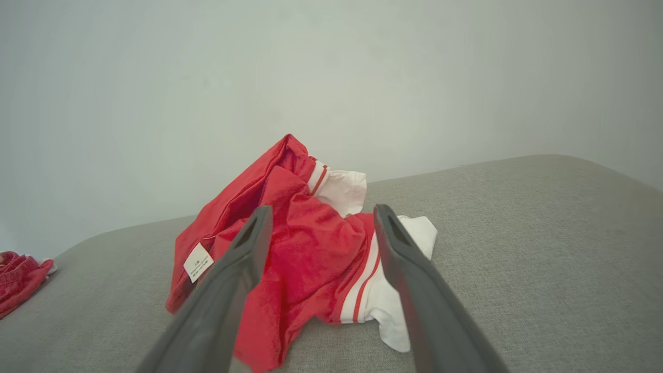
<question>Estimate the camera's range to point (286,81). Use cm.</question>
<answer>approx. 55.2 cm</answer>
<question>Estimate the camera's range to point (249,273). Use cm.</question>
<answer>approx. 8.3 cm</answer>
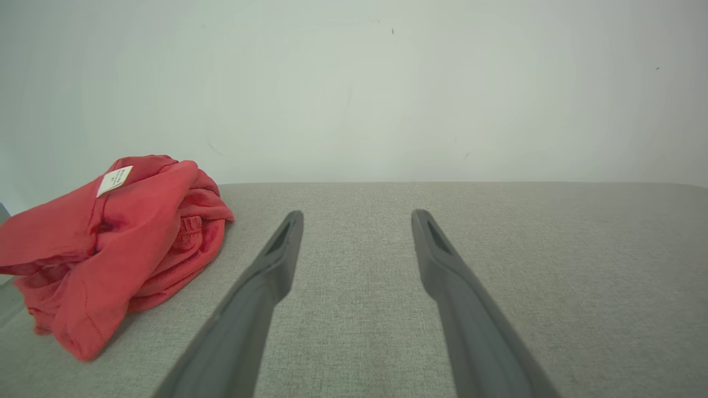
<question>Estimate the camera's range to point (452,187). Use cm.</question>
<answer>approx. 44.5 cm</answer>
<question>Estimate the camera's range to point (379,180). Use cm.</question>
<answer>approx. 66.1 cm</answer>
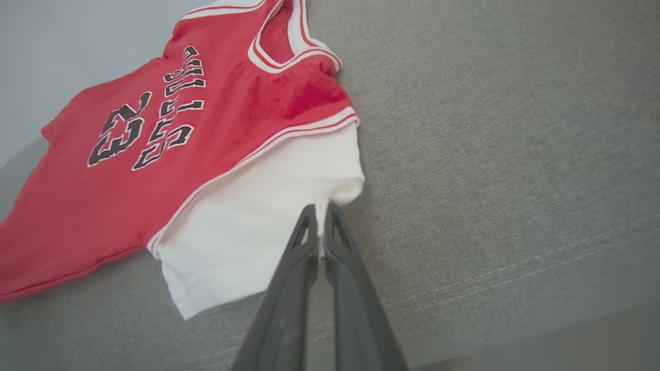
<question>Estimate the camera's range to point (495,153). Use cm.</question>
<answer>approx. 15.0 cm</answer>
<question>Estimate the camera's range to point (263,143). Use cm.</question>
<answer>approx. 18.8 cm</answer>
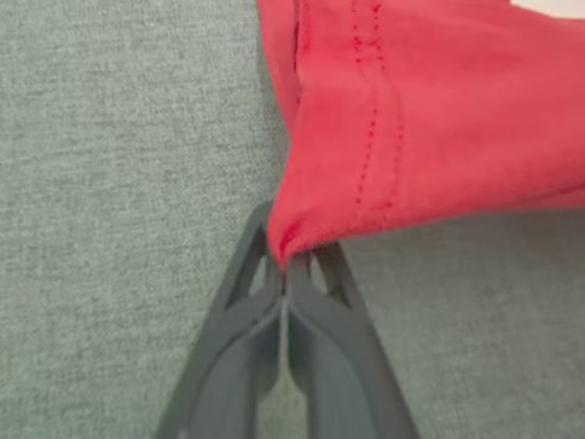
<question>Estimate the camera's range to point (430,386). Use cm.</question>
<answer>approx. 12.6 cm</answer>
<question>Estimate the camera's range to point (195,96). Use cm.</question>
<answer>approx. 15.5 cm</answer>
